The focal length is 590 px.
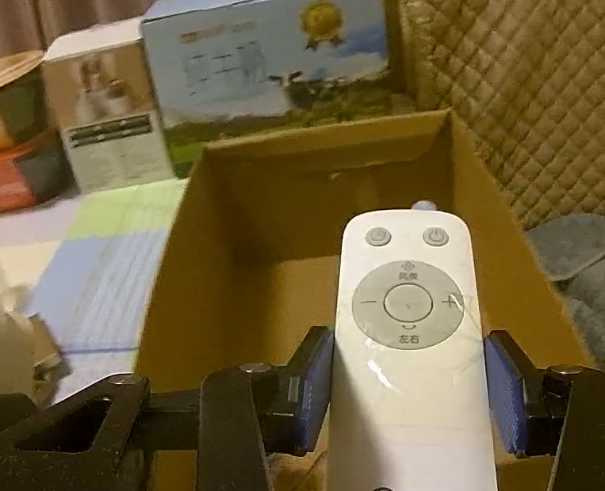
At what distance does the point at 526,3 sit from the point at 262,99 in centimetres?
37.6

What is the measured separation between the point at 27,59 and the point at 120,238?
10.59 inches

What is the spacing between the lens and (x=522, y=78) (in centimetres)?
74.8

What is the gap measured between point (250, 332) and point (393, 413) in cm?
36.1

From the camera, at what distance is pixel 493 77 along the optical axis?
2.457 feet

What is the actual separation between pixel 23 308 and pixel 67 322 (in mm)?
70

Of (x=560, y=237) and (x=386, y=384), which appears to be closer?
(x=386, y=384)

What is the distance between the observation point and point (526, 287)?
1.054 ft

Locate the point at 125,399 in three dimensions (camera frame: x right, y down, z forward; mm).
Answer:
(-28, 24, 88)

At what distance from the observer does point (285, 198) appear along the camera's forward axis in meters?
0.51

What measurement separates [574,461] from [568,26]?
0.79 meters

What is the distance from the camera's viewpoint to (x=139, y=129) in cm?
69.0

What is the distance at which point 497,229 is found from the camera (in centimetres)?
37.3

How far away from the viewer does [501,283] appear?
0.38 metres

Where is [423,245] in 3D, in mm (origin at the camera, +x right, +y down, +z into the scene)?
(33, 0, 161)

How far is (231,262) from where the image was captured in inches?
20.92

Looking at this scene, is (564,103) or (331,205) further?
(564,103)

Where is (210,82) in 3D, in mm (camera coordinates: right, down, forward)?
(-109, -183, 658)

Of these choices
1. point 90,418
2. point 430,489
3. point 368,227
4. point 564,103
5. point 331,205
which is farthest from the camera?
point 564,103

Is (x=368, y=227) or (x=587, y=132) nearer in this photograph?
(x=368, y=227)

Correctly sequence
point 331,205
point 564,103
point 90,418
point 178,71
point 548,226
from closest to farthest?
point 90,418 < point 331,205 < point 178,71 < point 564,103 < point 548,226

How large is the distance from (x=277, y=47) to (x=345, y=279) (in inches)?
21.06

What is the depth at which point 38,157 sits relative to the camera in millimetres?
693
